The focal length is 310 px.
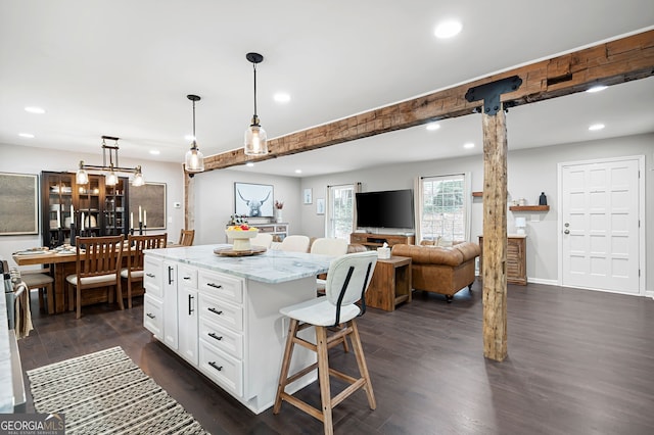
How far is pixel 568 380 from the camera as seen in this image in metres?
2.38

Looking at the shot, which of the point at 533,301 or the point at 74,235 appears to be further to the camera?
the point at 74,235

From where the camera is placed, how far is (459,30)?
2104mm

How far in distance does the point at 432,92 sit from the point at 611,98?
1962 mm

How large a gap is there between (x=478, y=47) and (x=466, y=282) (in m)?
3.61

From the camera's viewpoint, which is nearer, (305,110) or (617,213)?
(305,110)

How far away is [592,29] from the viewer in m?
2.09

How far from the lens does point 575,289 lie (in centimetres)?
524

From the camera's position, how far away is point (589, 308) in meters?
4.15

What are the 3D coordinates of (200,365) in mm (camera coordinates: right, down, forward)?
(-953, 1115, 2348)

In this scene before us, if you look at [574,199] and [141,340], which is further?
[574,199]

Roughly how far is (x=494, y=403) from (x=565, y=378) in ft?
2.59

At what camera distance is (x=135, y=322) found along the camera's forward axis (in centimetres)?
365

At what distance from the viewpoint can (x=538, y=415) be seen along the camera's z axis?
198cm

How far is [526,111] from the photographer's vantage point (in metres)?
3.73

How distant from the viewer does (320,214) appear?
9555 millimetres

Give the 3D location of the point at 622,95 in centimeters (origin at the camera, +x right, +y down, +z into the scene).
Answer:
(307, -127, 322)

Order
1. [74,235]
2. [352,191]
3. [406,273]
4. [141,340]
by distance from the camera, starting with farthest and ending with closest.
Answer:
[352,191] → [74,235] → [406,273] → [141,340]

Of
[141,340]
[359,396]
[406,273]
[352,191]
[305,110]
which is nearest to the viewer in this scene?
[359,396]

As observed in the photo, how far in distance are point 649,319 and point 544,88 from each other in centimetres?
333

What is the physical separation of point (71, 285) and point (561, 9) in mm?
5710

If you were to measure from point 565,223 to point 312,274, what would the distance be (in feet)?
18.1

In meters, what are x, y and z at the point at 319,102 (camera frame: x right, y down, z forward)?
(-0.09, -1.28, 3.46)
